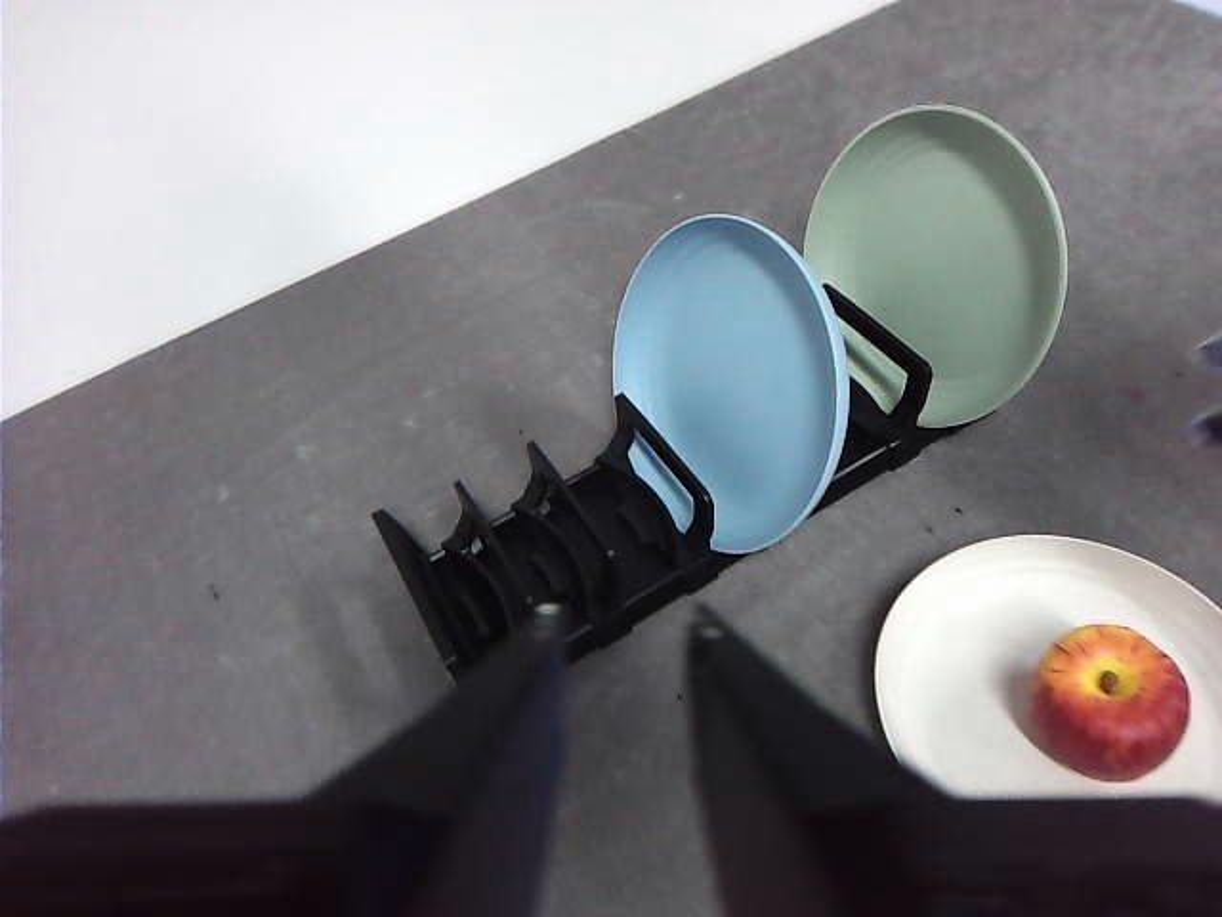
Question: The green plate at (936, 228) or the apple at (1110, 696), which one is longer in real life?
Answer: The green plate.

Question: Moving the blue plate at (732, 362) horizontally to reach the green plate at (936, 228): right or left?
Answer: Right.

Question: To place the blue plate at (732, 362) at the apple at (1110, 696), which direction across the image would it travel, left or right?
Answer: Right.

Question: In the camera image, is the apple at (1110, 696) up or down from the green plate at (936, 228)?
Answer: Down.

